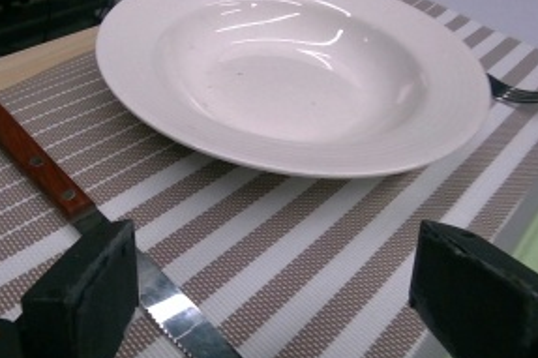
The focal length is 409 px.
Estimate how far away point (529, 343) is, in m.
0.067
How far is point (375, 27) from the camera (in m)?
0.261
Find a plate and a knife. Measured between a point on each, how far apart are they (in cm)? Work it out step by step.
Plate: pixel (293, 79), depth ≈ 25.3 cm
Knife: pixel (173, 308), depth ≈ 15.6 cm
Offset in the image plane ≈ 13.4 cm
Depth offset = 25.3 − 15.6 = 9.7 cm
Straight-line distance = √(offset in the image plane² + depth offset²) = √(13.4² + 9.7²) = 16.5 cm
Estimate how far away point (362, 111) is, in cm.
23.6
